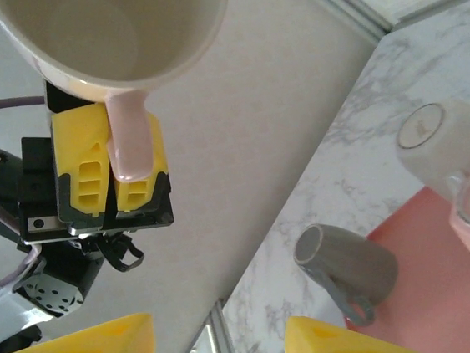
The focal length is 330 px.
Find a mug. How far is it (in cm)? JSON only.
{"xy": [354, 268], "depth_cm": 36.8}
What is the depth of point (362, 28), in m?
0.725
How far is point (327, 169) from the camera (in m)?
0.643
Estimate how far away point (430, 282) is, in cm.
33.9
